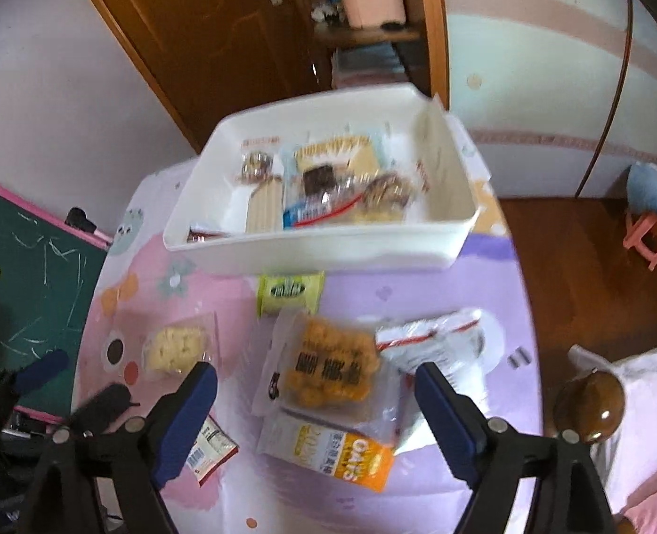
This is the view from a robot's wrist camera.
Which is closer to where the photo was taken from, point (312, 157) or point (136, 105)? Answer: Point (312, 157)
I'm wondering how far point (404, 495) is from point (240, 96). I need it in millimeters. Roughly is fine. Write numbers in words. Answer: One thousand five hundred eighty-three millimetres
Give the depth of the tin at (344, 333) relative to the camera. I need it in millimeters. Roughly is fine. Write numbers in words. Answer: Tin not visible
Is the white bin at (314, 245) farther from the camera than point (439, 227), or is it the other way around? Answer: The white bin at (314, 245)
